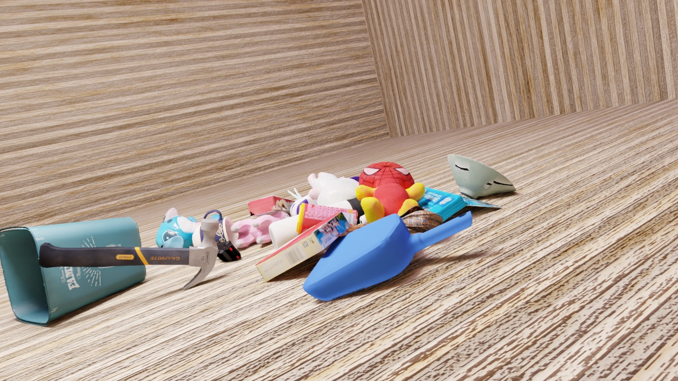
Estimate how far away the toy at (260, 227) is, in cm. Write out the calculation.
Endpoints: (231, 229), (288, 216)
Physical size ≈ 14.8 cm
Apparent size = √((288 − 231)² + (229 − 216)²) = 58 px
Focal length ≈ 490 px
Distance from the camera = focal length × physical size / apparent size = 490 × 14.8 / 58 = 125.0 cm
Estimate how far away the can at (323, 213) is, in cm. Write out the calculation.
Endpoints: (298, 216), (356, 224)
Physical size ≈ 12.4 cm
Apparent size = √((356 − 298)² + (224 − 216)²) = 59 px
Distance from the camera = focal length × physical size / apparent size = 490 × 12.4 / 59 = 103.0 cm
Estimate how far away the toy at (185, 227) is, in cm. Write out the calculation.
Endpoints: (166, 213), (221, 220)
Physical size ≈ 15.2 cm
Apparent size = √((221 − 166)² + (220 − 213)²) = 55 px
Distance from the camera = focal length × physical size / apparent size = 490 × 15.2 / 55 = 135.4 cm
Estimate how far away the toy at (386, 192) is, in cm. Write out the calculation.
Endpoints: (355, 191), (425, 191)
Physical size ≈ 15.2 cm
Apparent size = 425 − 355 = 70 px
Distance from the camera = focal length × physical size / apparent size = 490 × 15.2 / 70 = 106.4 cm
